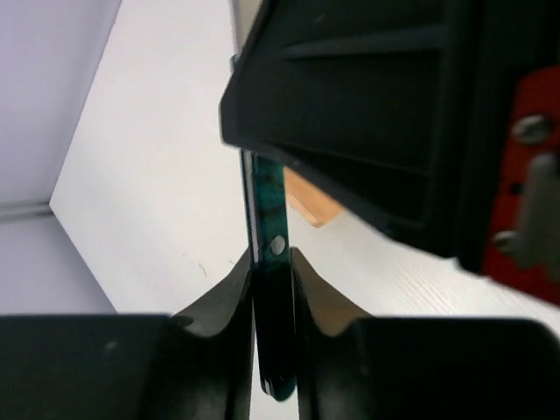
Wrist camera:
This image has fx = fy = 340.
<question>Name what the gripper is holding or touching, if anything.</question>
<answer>a dark teal, handle-like object</answer>
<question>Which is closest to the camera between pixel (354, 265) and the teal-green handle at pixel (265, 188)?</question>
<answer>The teal-green handle at pixel (265, 188)</answer>
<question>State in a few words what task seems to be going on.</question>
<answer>gripping or moving a long, thin object</answer>
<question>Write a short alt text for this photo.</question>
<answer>Wrist view of a black gripper over a white surface</answer>
